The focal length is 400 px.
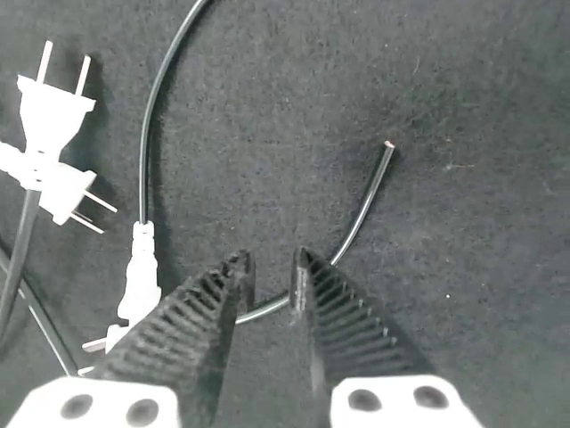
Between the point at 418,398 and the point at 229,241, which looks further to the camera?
the point at 229,241

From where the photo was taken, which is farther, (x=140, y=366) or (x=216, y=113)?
(x=216, y=113)

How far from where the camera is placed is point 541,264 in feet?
0.542

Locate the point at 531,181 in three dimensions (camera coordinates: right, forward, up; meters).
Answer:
(0.095, 0.154, 0.010)

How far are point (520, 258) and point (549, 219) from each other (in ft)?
0.061

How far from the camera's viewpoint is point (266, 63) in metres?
0.149

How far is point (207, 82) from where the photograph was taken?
0.153m

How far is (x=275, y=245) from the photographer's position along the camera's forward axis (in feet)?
0.569

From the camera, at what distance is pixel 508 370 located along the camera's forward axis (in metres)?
0.184

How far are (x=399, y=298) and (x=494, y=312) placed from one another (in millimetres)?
41

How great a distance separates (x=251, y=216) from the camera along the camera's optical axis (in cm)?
17.0

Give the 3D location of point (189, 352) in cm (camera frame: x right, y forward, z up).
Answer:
(-2.0, 8.8, -3.1)

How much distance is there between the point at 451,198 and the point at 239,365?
0.406 feet

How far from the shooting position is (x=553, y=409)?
7.45 inches

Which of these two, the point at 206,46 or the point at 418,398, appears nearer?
the point at 418,398

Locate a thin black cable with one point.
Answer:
(356,224)

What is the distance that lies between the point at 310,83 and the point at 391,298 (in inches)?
3.82

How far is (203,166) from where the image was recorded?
16.4 centimetres
